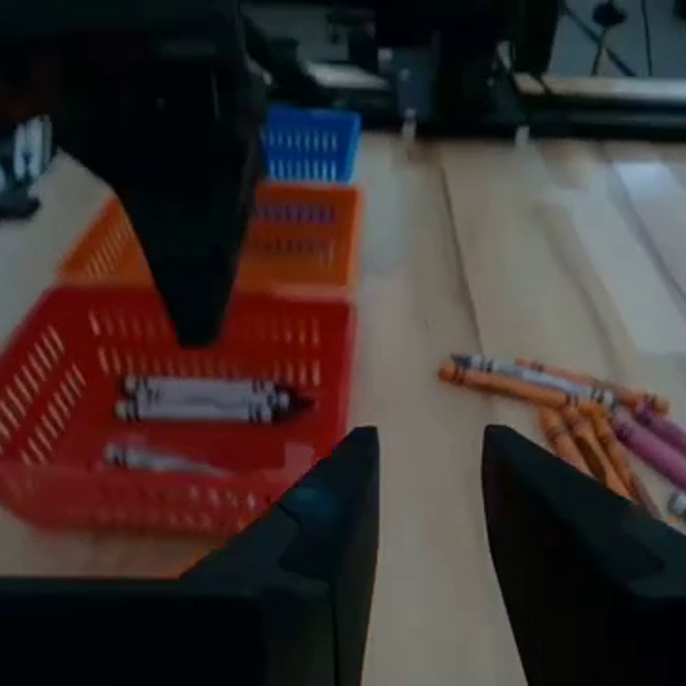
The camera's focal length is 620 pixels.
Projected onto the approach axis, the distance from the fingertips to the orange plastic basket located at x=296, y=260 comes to 30.9 cm.
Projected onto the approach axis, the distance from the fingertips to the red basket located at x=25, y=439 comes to 14.4 cm.
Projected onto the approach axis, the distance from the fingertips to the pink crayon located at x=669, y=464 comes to 16.4 cm.
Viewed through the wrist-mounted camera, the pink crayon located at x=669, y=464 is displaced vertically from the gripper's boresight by 10.2 cm down.
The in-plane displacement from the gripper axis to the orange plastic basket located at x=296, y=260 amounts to 5.8 cm left and 3.5 cm down.
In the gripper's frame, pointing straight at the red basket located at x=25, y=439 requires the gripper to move down.
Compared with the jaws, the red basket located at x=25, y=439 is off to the left.
